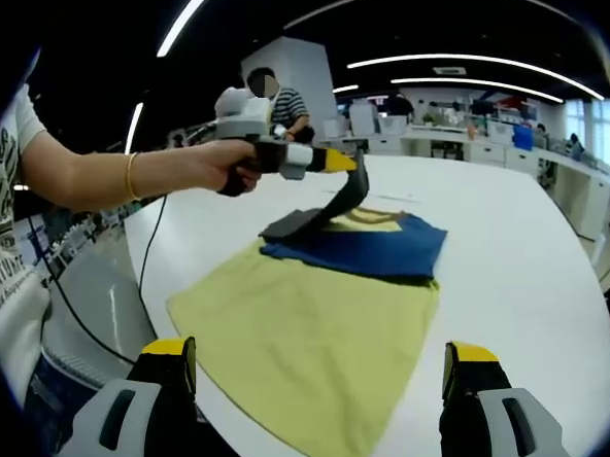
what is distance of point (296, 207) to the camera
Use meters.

About 0.561 meters.

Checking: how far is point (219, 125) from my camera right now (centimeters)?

About 23.1 centimeters.

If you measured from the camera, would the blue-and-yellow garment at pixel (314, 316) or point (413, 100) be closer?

The blue-and-yellow garment at pixel (314, 316).

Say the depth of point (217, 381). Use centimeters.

About 18.0 centimeters.

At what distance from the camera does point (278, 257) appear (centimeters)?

About 37.1 centimeters.

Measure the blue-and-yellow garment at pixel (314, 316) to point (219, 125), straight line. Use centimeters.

About 25.7 centimeters.

